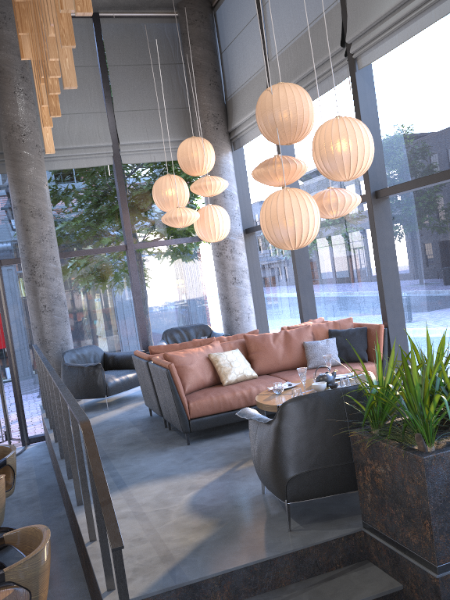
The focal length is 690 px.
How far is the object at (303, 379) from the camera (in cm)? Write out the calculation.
Opposite edges: (297, 368), (304, 393)
Actual size: about 20.4 cm
Size in the image = sqrt((304 - 297)^2 + (393 - 368)^2) = 26 px
Depth = focal length * actual size / size in the image = 690 * 20.4 / 26 = 541.4 cm
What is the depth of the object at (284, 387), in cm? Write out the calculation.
Opposite edges: (267, 387), (297, 385)
Actual size: about 25.9 cm
Size in the image = sqrt((297 - 267)^2 + (387 - 385)^2) = 30 px
Depth = focal length * actual size / size in the image = 690 * 25.9 / 30 = 595.7 cm
